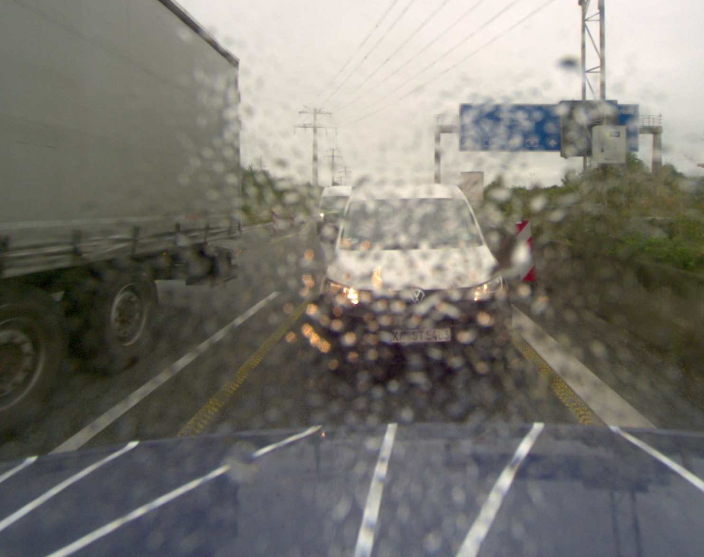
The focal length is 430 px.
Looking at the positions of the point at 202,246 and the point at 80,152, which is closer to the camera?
the point at 80,152

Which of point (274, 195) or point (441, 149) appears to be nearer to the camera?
point (441, 149)

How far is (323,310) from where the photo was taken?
13.1ft

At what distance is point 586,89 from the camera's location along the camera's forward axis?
7386mm

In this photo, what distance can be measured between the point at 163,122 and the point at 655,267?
5.61 metres

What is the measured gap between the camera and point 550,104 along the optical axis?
34.9 meters

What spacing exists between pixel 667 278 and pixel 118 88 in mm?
5745

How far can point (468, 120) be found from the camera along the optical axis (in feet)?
118

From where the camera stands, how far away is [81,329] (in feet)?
13.2

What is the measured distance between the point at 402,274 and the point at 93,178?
280 centimetres

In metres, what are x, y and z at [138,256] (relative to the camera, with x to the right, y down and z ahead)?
(-2.09, -0.24, 4.57)

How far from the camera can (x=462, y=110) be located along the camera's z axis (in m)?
35.9

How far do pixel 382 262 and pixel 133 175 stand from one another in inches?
101

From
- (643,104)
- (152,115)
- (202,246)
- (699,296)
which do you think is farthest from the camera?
(643,104)

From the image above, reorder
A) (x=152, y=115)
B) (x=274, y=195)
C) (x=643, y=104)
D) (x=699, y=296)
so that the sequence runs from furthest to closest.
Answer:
(x=274, y=195) > (x=643, y=104) > (x=152, y=115) > (x=699, y=296)

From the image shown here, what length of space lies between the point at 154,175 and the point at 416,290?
3075 mm

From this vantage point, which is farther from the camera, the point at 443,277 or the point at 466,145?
the point at 466,145

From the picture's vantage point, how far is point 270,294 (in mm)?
8538

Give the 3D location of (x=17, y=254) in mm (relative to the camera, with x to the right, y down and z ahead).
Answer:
(-2219, -190, 3158)

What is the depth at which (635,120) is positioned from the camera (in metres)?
34.4

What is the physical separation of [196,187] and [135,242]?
1416 mm

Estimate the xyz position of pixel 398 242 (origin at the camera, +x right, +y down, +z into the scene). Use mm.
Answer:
(683, -504, 5973)

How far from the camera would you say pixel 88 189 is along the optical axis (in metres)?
3.78
